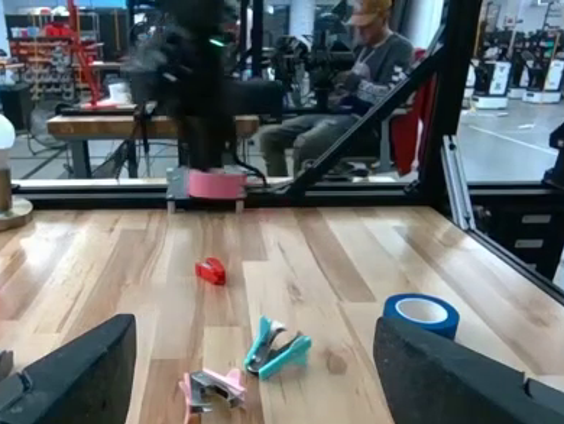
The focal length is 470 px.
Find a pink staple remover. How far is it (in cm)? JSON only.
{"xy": [201, 382], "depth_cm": 34.7}
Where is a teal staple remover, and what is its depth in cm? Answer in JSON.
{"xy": [265, 361], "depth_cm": 38.1}
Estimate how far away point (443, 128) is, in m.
0.704
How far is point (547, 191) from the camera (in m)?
0.719
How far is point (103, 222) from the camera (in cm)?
69.5
